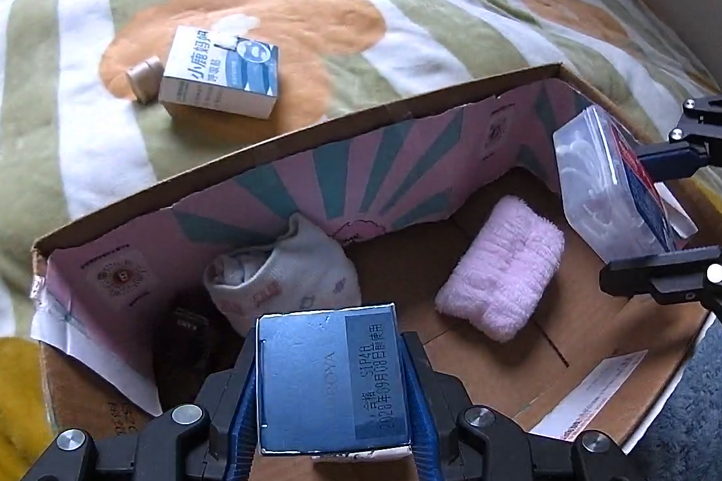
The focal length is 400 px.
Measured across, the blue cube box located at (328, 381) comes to 3.6 cm.
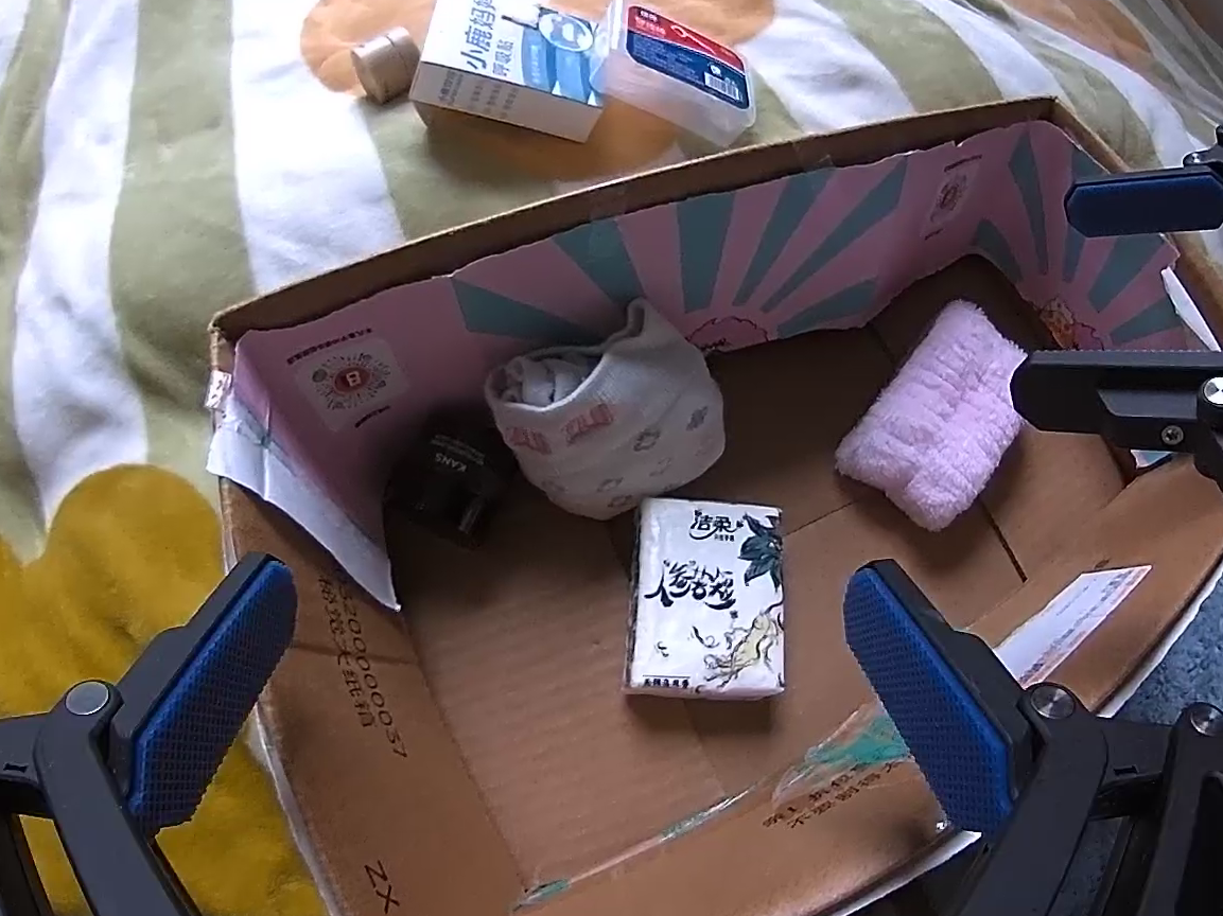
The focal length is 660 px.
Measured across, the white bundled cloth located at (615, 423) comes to 6.6 cm.
